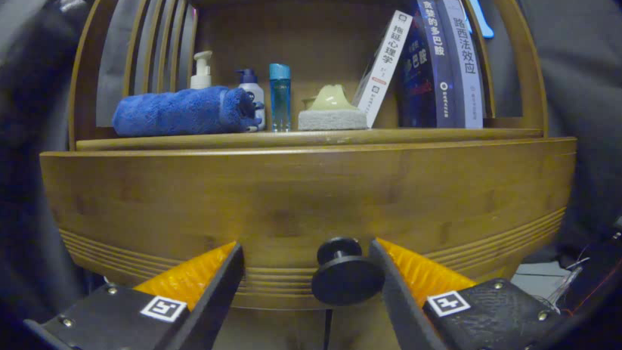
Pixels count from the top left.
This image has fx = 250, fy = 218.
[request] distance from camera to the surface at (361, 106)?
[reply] Looks like 364mm.
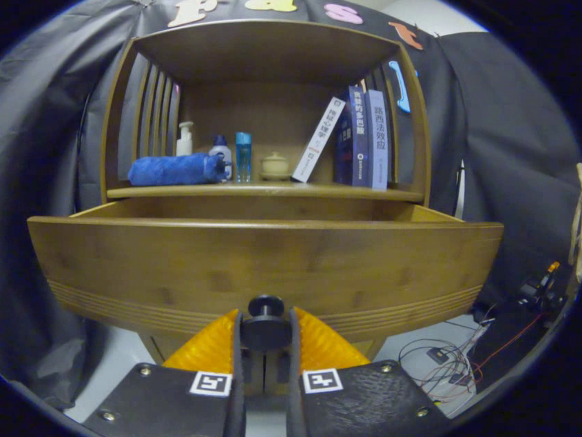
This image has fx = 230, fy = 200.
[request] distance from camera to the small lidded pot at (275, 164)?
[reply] Looks like 537mm.
